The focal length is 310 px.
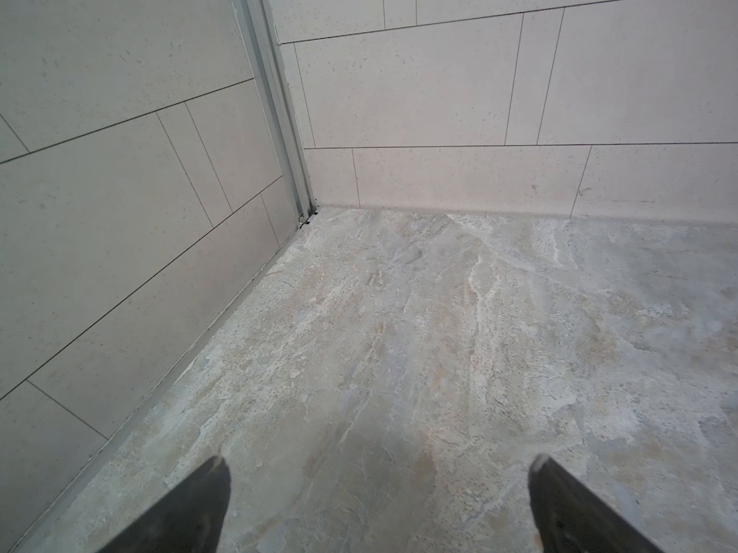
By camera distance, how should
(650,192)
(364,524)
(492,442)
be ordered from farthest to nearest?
(650,192)
(492,442)
(364,524)

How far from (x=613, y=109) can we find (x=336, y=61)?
0.33 m

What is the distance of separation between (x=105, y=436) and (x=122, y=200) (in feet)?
0.67

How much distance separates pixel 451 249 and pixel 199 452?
301mm

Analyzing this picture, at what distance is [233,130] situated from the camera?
1.328ft

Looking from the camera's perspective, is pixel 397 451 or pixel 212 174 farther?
pixel 212 174

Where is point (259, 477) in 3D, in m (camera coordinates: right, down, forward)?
(-0.073, 0.126, 0.202)

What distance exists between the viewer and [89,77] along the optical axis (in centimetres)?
26.9

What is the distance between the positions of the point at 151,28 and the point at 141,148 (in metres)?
0.10

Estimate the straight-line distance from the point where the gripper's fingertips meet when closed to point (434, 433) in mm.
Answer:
132

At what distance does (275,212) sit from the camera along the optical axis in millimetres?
484

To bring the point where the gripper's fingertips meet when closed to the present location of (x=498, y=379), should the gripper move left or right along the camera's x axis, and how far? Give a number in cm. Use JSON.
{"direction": "right", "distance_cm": 9.8}

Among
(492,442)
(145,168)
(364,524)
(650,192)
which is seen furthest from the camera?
(650,192)

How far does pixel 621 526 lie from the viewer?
2.34 inches

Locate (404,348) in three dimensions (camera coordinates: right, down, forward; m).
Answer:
(0.031, 0.060, 0.266)

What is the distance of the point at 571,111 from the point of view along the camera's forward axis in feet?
1.18

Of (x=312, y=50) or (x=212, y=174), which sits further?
(x=312, y=50)

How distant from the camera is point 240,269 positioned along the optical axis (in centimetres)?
42.7

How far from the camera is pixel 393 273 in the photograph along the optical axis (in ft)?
1.13

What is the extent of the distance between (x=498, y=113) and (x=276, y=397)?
387 mm

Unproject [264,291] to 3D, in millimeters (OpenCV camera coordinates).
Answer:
(-117, 18, 351)

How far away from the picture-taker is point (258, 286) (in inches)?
14.13

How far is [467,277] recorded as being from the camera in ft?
1.07

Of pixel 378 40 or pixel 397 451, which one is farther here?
pixel 378 40

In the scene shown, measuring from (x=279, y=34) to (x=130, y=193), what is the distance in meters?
0.27

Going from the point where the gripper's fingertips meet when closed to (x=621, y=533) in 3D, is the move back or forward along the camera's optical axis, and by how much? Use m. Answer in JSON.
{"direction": "back", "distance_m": 0.033}

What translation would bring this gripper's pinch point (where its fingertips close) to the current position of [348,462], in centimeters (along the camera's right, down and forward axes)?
(-1.5, 6.1, 11.0)
